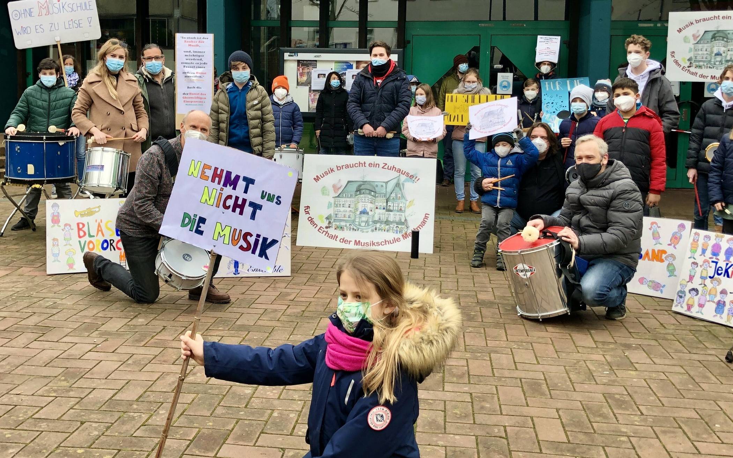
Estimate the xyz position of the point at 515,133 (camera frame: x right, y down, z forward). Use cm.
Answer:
(157, -101, 802)

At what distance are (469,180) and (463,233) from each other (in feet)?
13.2

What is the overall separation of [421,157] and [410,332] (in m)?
6.67

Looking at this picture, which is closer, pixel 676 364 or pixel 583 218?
pixel 676 364

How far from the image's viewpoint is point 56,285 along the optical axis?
688cm

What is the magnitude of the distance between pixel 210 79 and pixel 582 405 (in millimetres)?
6615

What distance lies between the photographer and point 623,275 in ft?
20.0

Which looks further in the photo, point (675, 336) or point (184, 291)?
point (184, 291)

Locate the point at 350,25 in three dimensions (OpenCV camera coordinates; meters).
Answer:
(-0.29, -3.66, 13.70)

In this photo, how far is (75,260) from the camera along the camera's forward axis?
23.9ft

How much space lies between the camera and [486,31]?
13.4 metres

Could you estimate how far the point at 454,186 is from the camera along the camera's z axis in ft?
39.5

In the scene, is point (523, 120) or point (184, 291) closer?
point (184, 291)

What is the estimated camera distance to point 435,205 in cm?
1141

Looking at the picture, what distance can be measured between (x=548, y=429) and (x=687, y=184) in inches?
414

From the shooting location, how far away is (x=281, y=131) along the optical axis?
429 inches

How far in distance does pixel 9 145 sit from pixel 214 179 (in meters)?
5.51

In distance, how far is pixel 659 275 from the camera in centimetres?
699

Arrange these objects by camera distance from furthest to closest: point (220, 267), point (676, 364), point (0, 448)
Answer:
point (220, 267) → point (676, 364) → point (0, 448)

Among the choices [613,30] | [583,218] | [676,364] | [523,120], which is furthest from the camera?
[613,30]

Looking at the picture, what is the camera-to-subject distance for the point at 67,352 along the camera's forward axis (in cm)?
512

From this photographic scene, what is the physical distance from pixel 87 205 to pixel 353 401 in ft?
17.8

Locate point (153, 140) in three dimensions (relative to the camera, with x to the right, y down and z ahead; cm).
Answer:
(-254, -106, 907)
